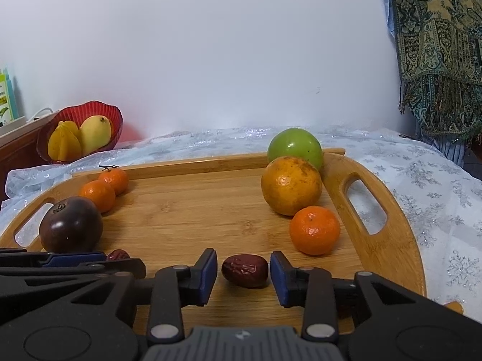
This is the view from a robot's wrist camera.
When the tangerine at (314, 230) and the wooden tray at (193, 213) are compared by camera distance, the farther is the wooden tray.
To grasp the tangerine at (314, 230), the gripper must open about 3.6 centimetres.
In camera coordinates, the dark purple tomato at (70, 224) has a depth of 18.2 centimetres.
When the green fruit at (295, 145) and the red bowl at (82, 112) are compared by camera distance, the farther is the red bowl.
